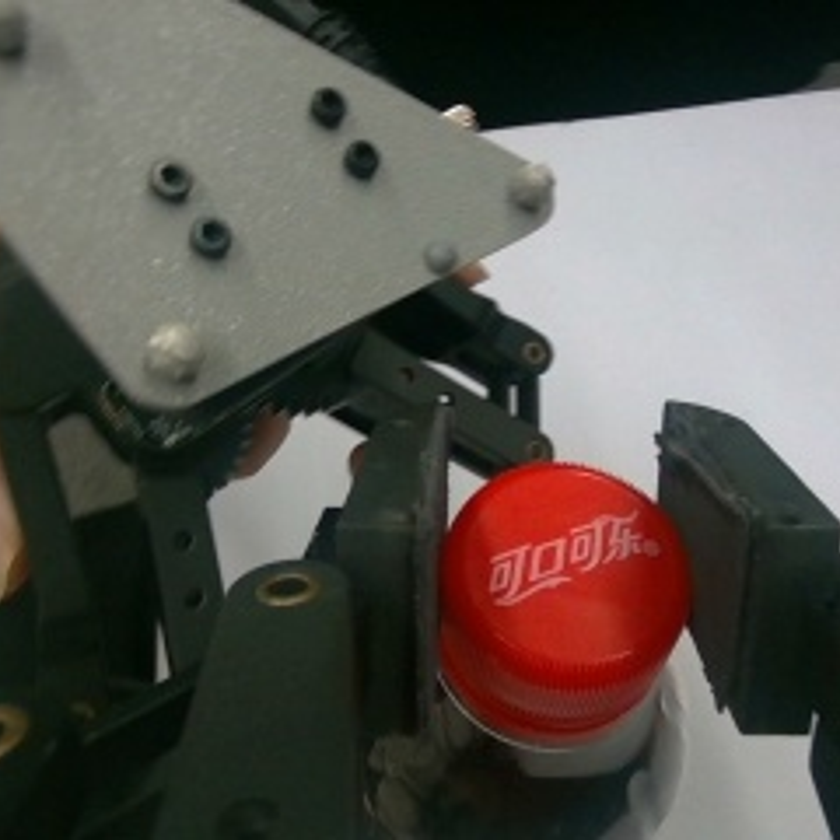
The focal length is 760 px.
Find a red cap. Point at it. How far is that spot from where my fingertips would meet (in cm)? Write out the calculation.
Where the fingertips would meet: pixel (548, 463), depth: about 11.2 cm
Red cap: pixel (565, 579), depth: about 8.6 cm
Forward = object depth - fingertip depth = 8.6 - 11.2 = -2.6 cm
Right of the fingertips: about 0.0 cm
Down from the fingertips: about 1.2 cm
Distance = sqrt(forward^2 + right^2 + down^2) = sqrt((-2.6)^2 + 0.0^2 + 1.2^2) = 2.9 cm
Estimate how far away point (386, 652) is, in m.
0.07
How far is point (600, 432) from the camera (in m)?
0.35
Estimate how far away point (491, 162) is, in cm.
11.1
